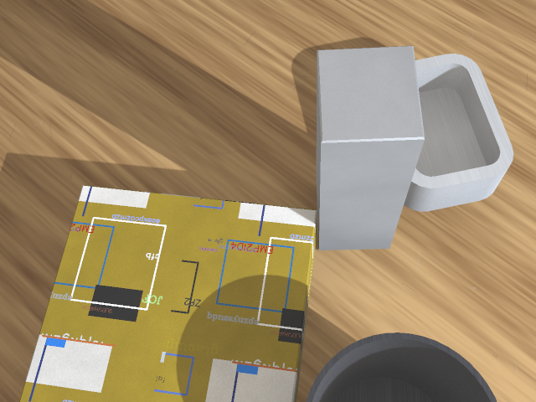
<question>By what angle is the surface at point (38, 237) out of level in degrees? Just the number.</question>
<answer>0</answer>
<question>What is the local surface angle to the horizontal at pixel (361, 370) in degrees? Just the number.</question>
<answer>80</answer>
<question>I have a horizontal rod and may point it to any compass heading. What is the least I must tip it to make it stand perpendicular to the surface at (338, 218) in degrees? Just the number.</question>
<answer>0</answer>
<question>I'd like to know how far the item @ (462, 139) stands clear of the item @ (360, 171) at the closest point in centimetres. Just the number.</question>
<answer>0.5</answer>
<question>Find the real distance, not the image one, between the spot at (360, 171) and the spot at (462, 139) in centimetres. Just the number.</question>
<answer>15.2</answer>
